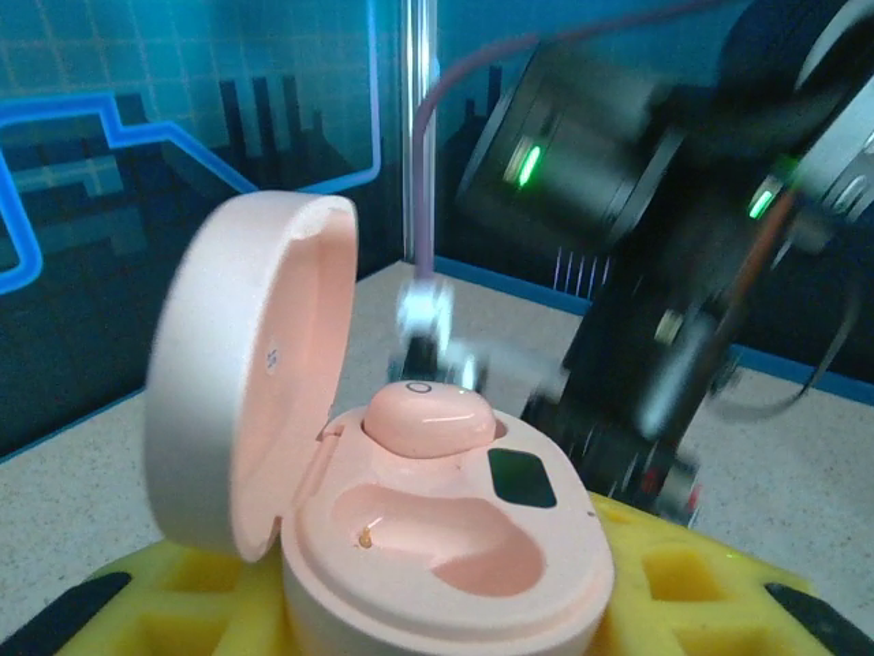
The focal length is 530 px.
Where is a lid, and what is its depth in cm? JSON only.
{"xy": [253, 327], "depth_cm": 4.1}
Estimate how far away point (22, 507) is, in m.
0.44
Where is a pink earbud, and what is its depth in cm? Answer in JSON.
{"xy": [417, 420], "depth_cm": 7.8}
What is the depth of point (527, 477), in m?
0.07
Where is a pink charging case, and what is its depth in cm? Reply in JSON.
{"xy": [434, 525], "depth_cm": 6.1}
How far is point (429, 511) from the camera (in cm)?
6.2
